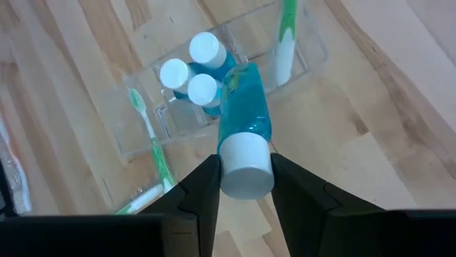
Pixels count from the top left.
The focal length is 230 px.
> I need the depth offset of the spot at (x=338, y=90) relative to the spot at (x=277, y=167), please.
5 inches
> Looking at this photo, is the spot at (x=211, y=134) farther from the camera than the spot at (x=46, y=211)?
no
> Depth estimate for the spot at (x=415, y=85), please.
8 inches
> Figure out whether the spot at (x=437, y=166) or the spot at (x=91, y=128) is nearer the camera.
the spot at (x=437, y=166)
